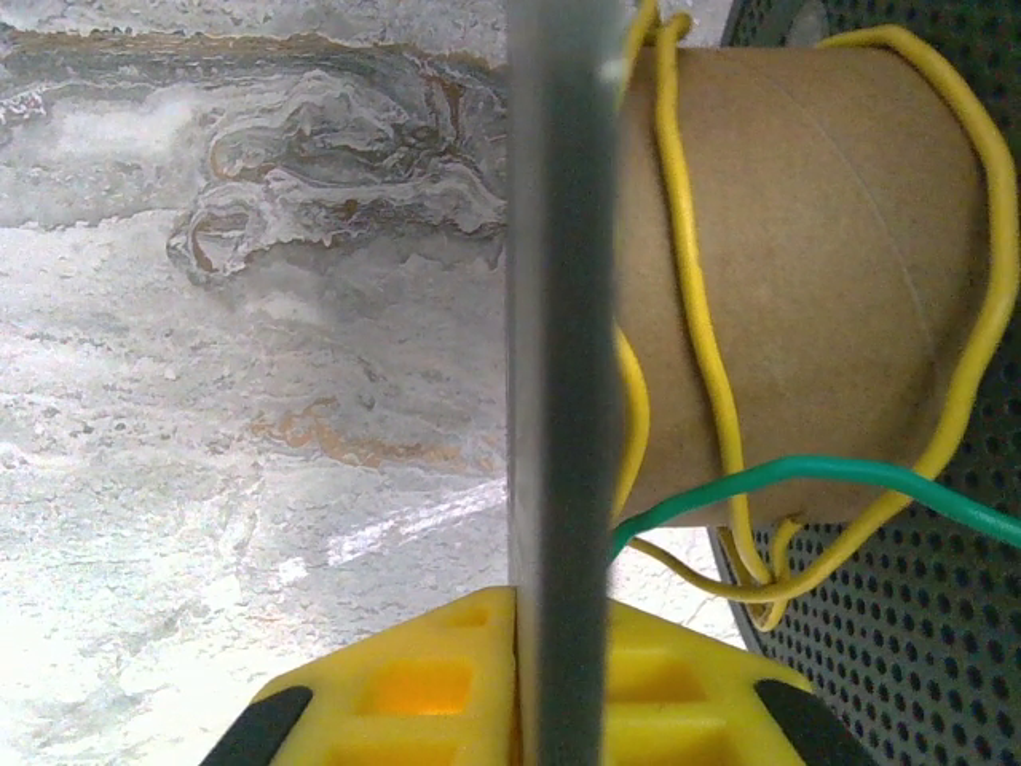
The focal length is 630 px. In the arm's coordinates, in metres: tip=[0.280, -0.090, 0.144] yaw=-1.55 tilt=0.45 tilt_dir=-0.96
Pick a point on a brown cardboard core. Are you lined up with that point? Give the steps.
Brown cardboard core: at (838, 190)
Going straight down, the gripper lands at: (384, 414)
Error right in the image ≈ 0.056 m
Error up in the image ≈ 0.063 m
Image right, in the arm's axes = (cos(yaw), sin(yaw)) = (cos(-1.55), sin(-1.55)) = (0.021, -1.000)
Image up, in the arm's axes = (-sin(yaw), cos(yaw)) = (1.000, 0.021)
Move = error right × image right + error up × image up = 0.056 × (0.021, -1.000) + 0.063 × (1.000, 0.021) = (0.064, -0.055) m
Goal = tip + move = (0.280, -0.090) + (0.064, -0.055) = (0.344, -0.145) m
Distance to move = √(0.064² + (-0.055)²) = 0.084 m
Lined up (within 0.02 m)? 0.084 ≥ 0.02, so no
